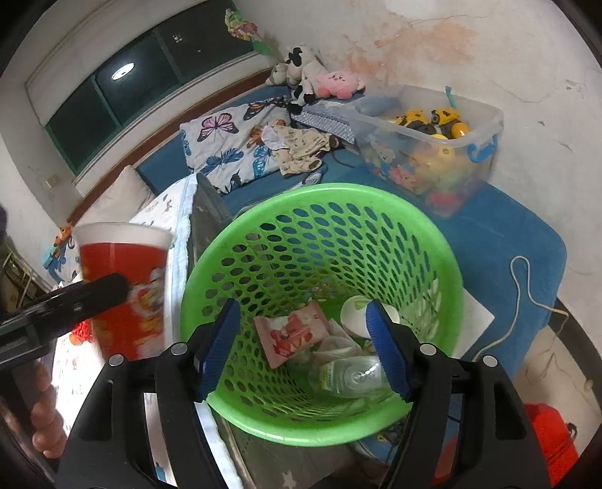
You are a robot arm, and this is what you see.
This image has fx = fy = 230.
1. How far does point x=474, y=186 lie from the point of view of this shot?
50.2 cm
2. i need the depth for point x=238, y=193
101.6 cm
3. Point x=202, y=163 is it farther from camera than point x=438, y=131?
yes
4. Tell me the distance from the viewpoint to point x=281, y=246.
32.5 cm
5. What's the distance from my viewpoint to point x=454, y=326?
13.1 cm
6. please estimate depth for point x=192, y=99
146.1 cm
